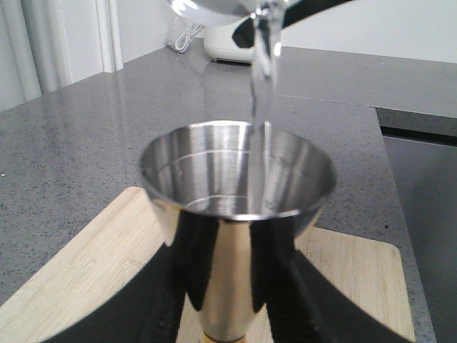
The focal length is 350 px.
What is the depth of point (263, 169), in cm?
10.2
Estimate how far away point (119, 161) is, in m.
0.468
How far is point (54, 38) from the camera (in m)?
0.700
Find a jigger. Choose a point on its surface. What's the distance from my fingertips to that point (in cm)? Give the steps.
Where the fingertips would meet: at (227, 257), depth ≈ 11.6 cm
Jigger: at (230, 251), depth ≈ 6.9 cm
Forward = object depth - fingertip depth = 6.9 - 11.6 = -4.7 cm
Right of the fingertips ≈ 0.1 cm
Down from the fingertips ≈ -1.4 cm
Distance = sqrt(forward^2 + right^2 + down^2) = sqrt((-4.7)^2 + 0.1^2 + (-1.4)^2) = 4.9 cm
